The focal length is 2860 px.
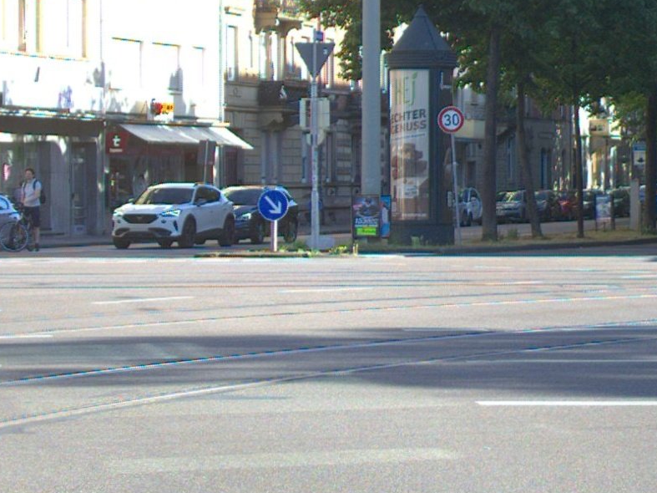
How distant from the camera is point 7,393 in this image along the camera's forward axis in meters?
17.5

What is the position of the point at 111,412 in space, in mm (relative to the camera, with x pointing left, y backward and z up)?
(1231, -16280, -933)

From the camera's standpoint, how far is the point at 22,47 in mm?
79773

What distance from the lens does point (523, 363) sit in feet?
65.1

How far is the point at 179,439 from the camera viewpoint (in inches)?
581

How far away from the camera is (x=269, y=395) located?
1747 cm

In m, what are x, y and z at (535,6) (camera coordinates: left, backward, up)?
(-4.95, -68.28, 5.71)

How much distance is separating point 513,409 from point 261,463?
3.30 metres

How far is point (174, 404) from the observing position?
17.0 m

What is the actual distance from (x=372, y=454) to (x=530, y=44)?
196 feet

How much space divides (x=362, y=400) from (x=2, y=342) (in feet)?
19.5

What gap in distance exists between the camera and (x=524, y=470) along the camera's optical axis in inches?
531

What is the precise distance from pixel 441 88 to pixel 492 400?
158 ft

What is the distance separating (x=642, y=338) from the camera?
22.6 m

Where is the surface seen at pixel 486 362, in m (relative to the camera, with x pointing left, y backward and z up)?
(-1.11, -20.12, -0.81)

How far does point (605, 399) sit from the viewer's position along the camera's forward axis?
1732 cm
